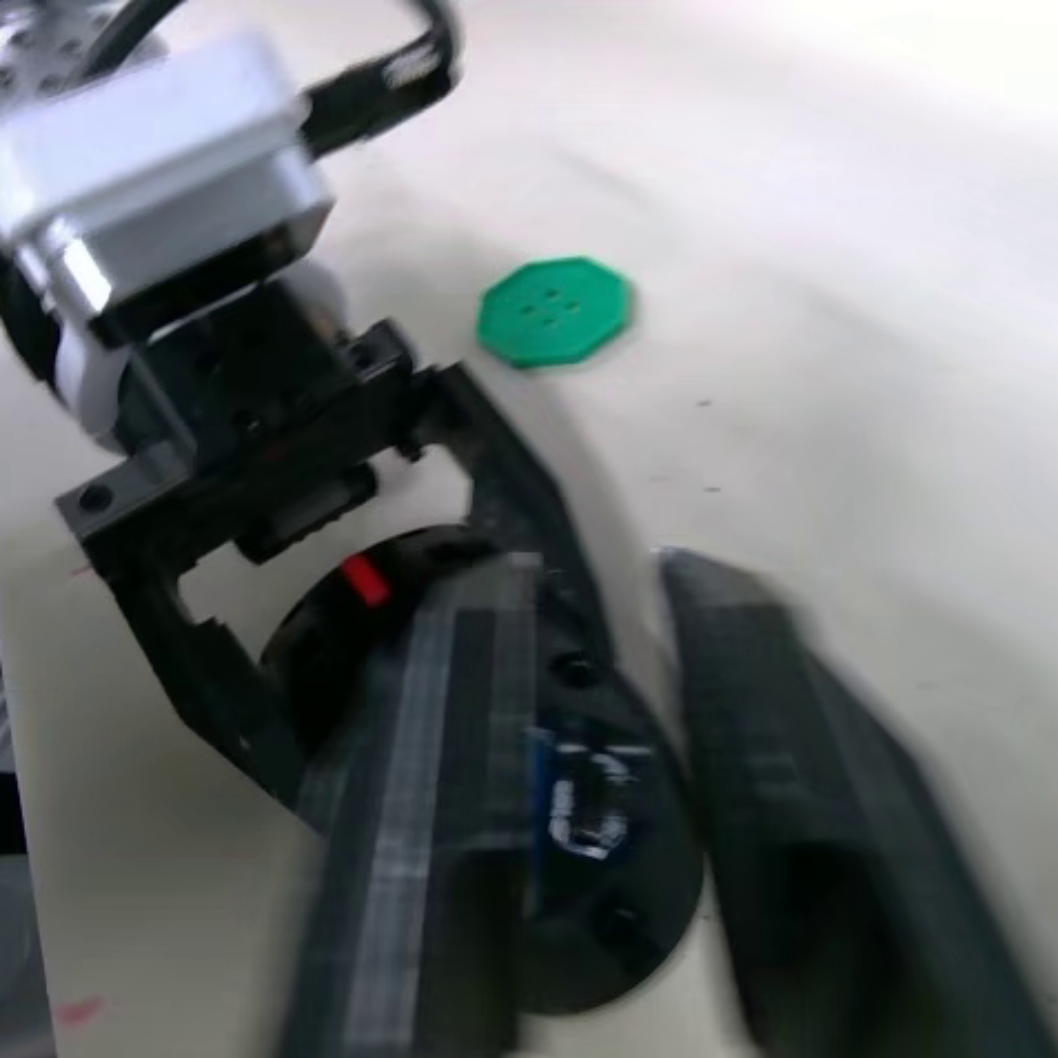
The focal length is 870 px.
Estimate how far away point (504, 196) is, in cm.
30.2
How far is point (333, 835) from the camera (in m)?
0.061
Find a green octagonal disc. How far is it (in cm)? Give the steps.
Location: (555, 309)
Edges: (480, 318), (628, 306)
Span in pixels = sqrt((628 - 480)^2 + (318 - 306)^2) = 148 px
True span: about 4.4 cm
Distance = focal length * true span / span in pixels = 870 * 4.4 / 148 = 25.9 cm
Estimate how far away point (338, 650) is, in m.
0.171
